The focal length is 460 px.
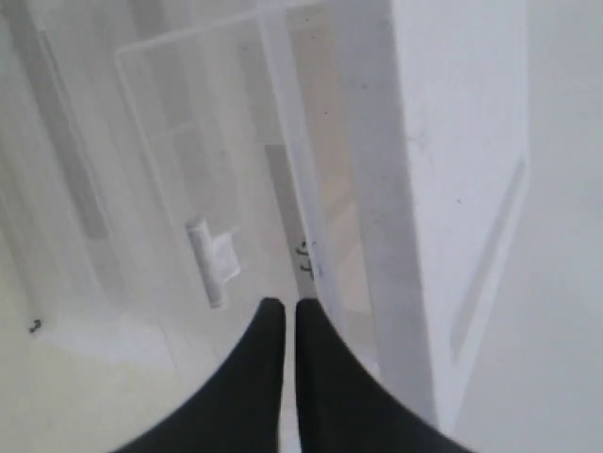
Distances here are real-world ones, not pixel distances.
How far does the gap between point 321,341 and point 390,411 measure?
0.025 meters

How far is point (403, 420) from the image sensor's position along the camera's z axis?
0.069 m

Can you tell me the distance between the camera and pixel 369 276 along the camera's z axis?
143 millimetres

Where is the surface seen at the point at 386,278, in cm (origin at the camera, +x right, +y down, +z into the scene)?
(2.6, 2.1, 14.1)

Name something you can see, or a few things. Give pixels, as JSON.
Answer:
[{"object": "drawer", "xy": [189, 161]}]

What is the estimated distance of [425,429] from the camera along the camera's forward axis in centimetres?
6.6

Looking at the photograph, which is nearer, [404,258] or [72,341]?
[404,258]

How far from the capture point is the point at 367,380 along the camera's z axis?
79mm

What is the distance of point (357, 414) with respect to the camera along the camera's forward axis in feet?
0.227

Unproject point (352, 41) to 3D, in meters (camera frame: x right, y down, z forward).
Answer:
(0.013, -0.042, 0.118)

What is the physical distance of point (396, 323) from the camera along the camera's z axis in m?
0.146

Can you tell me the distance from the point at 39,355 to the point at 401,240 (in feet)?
0.812

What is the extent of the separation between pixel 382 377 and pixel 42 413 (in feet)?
0.754

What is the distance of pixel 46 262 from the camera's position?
0.277 metres

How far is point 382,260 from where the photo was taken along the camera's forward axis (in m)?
0.138

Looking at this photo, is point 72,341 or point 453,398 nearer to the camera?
point 453,398

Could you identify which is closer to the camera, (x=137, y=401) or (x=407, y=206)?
(x=407, y=206)

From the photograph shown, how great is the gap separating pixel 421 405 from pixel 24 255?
0.763 feet
